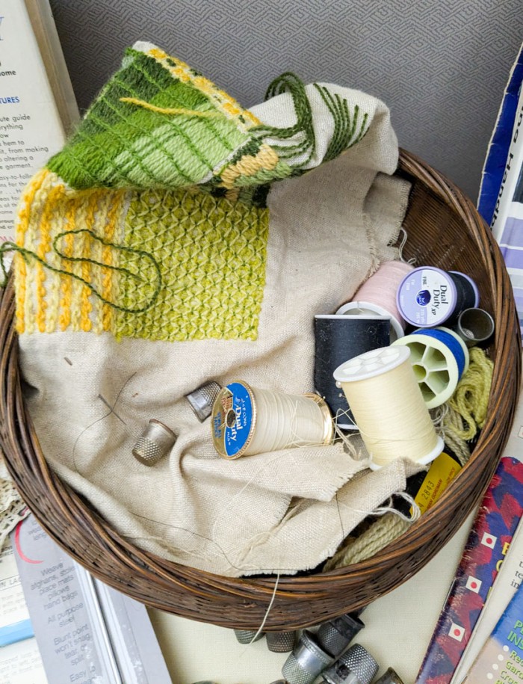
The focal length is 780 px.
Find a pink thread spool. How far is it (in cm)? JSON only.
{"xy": [381, 295], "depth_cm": 39.7}
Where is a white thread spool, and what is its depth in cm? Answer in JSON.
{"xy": [389, 406], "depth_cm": 33.5}
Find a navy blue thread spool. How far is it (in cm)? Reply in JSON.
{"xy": [342, 350], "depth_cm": 37.5}
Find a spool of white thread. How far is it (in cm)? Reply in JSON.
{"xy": [267, 421], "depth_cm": 35.3}
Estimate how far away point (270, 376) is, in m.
0.398
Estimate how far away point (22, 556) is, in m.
0.377
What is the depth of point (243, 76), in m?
0.423
